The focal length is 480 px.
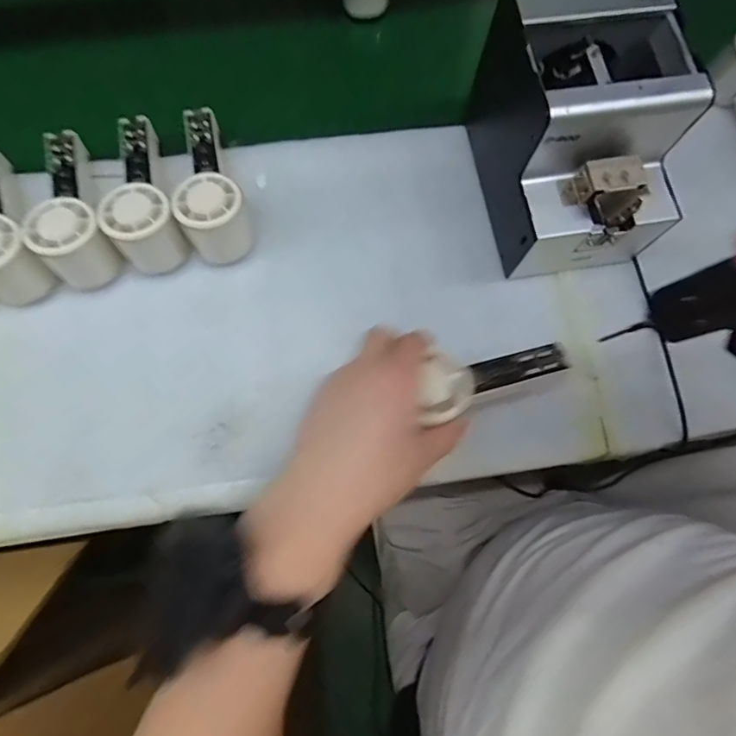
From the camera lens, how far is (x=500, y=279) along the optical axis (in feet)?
1.44

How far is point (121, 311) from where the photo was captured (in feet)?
1.43

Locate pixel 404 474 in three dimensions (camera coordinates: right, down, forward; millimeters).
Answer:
(21, 61, 279)

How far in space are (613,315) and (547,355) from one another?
12.0cm

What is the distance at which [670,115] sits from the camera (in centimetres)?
34.3

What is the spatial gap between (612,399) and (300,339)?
0.28 m

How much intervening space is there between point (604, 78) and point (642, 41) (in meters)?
0.07

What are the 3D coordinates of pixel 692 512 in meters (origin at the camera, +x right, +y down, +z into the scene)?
(0.408, 0.182, 0.601)

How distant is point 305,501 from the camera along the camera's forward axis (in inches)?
9.93

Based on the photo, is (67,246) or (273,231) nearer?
(67,246)

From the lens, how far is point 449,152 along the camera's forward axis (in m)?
0.47

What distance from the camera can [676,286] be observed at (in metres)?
0.25

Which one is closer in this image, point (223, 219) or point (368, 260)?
point (223, 219)

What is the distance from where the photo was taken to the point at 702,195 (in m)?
0.56

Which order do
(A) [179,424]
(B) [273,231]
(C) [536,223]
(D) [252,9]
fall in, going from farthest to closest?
(D) [252,9], (B) [273,231], (A) [179,424], (C) [536,223]

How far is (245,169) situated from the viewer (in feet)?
1.53

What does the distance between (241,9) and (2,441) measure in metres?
0.61

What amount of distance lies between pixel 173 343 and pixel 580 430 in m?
0.36

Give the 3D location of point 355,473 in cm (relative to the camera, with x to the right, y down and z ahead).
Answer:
(-0.7, 5.8, 26.7)

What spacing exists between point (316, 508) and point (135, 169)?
1.177 ft

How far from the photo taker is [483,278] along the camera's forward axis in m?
0.44

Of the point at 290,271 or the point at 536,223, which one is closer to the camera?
the point at 536,223

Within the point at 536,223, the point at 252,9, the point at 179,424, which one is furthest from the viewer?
the point at 252,9
